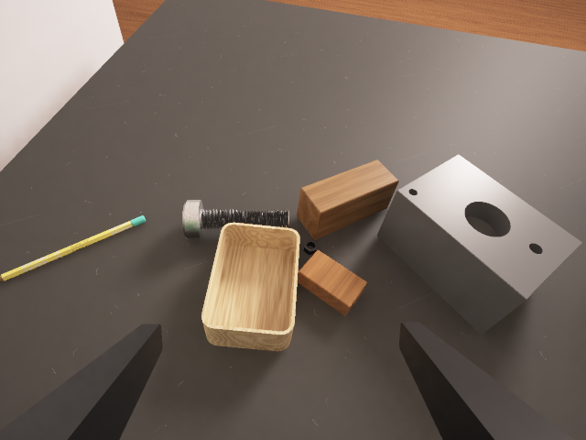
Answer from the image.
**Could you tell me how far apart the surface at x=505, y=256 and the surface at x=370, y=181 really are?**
13.9 cm.

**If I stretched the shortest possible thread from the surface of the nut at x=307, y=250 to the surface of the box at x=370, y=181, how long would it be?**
0.5 cm.

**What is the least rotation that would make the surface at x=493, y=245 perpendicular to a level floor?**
90°.

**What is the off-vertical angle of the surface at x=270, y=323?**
90°.

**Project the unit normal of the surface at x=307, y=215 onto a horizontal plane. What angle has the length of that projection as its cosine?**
0°.

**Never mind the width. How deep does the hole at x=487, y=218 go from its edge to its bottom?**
2.2 cm.

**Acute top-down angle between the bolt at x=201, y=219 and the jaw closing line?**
3°.

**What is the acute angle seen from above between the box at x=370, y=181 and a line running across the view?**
30°.

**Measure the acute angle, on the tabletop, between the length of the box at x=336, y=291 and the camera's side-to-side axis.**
37°.

